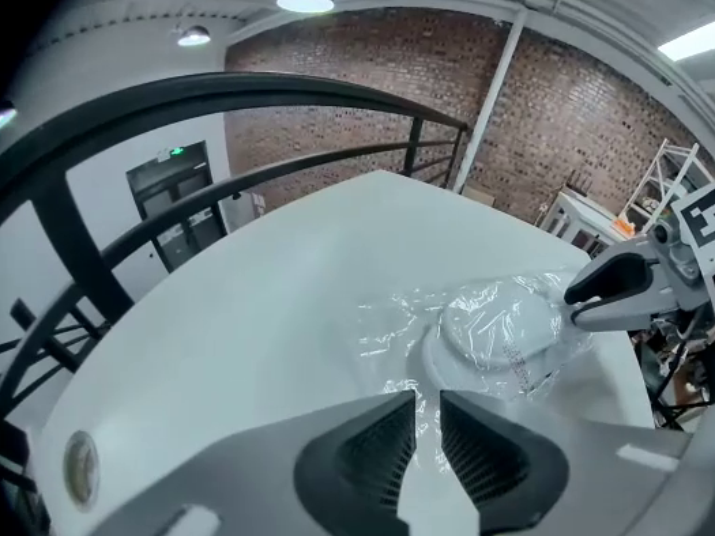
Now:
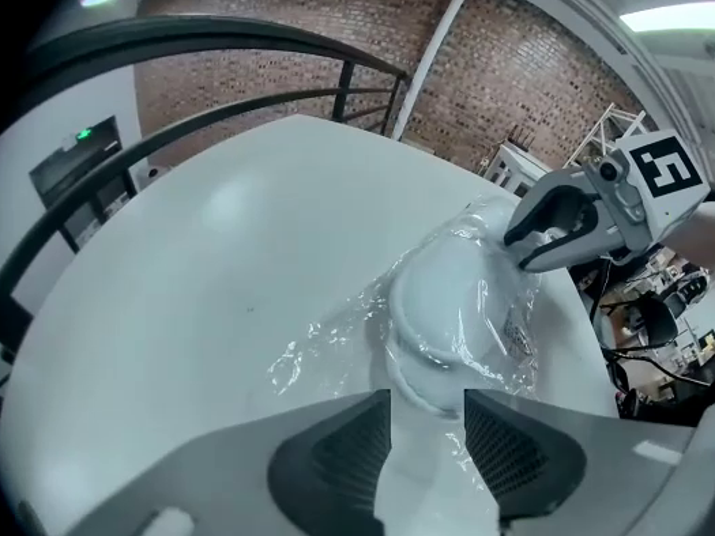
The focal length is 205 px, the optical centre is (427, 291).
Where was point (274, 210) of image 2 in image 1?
[368, 256]
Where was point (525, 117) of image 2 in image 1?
[581, 162]
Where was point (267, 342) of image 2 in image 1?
[362, 360]
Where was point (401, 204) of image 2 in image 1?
[469, 258]
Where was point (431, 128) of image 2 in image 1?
[491, 176]
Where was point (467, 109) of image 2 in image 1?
[525, 157]
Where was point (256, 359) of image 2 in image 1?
[352, 372]
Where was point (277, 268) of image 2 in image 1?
[372, 305]
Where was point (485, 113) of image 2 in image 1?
[543, 160]
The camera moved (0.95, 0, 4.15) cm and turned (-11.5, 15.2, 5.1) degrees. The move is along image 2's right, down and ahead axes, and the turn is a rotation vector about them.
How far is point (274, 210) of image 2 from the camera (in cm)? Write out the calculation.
In image 1: (368, 256)
Lens distortion: too large to triangulate
Estimated depth: about 16.8 cm
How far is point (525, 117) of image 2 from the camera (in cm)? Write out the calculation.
In image 1: (581, 162)
Lens distortion: too large to triangulate
Estimated depth: about 177.6 cm
